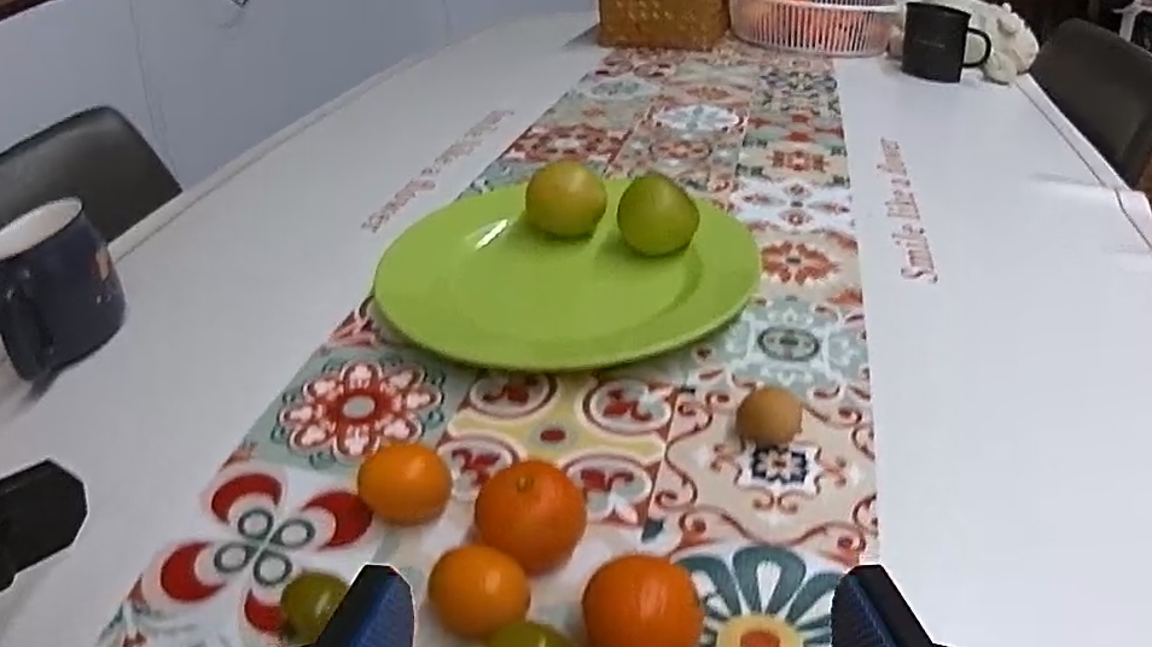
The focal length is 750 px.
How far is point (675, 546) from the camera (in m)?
0.279
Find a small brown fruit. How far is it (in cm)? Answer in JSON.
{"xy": [768, 417], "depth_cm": 31.1}
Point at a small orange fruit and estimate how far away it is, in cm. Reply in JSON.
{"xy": [527, 503], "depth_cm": 25.5}
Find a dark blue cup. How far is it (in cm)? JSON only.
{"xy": [57, 286], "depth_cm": 35.6}
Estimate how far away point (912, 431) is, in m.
0.327
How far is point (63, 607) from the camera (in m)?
0.242
